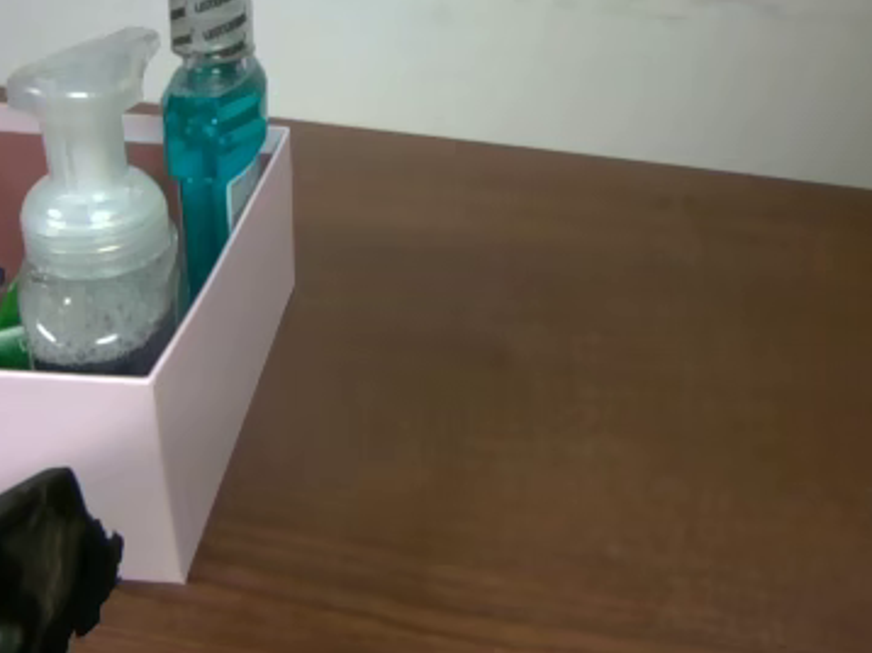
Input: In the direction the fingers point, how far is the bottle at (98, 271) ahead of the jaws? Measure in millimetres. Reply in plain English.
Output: The remaining forward travel before the fingers are even with the bottle at (98, 271) is 133 mm.
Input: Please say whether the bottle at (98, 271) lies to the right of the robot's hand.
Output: no
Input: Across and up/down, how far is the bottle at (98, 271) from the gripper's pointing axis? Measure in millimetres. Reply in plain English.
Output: Aligning the claw with the bottle at (98, 271) in the end effector's frame takes 110 mm to the left and 39 mm down.
